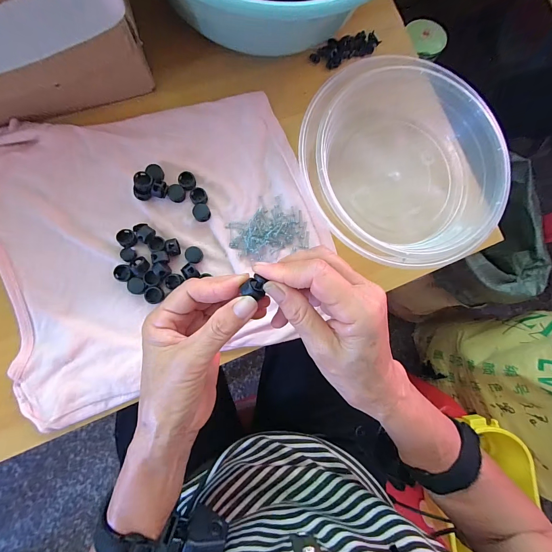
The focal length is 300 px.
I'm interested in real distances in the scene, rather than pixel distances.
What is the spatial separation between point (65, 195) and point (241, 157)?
18.1 centimetres

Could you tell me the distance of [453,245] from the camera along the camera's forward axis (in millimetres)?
303

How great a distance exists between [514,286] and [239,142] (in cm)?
60.8

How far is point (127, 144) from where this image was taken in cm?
30.8

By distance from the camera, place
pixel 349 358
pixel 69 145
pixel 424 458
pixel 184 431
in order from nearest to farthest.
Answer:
pixel 349 358 → pixel 184 431 → pixel 424 458 → pixel 69 145

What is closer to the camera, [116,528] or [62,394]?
[116,528]

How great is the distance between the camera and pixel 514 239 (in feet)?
2.155

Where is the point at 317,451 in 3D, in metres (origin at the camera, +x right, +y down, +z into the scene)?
(0.049, 0.208, 0.350)

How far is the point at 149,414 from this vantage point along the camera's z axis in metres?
0.205

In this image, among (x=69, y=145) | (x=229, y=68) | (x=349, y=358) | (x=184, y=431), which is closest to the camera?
(x=349, y=358)

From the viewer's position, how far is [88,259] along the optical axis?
294 millimetres

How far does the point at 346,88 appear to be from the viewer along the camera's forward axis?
30.3cm

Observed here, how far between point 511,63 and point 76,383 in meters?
1.109

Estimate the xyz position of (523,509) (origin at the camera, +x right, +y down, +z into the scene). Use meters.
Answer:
(0.210, 0.198, 0.251)

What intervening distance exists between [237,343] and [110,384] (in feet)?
0.406

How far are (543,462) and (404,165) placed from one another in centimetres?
65.6

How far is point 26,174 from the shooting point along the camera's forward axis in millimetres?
289

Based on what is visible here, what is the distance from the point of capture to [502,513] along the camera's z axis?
0.241m

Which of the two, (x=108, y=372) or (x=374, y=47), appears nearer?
(x=108, y=372)

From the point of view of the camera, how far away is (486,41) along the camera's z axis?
82.2 centimetres

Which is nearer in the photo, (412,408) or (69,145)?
(412,408)

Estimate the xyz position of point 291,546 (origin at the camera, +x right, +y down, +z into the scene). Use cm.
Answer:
(1.2, 21.0, 23.0)

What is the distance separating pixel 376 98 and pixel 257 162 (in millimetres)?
148
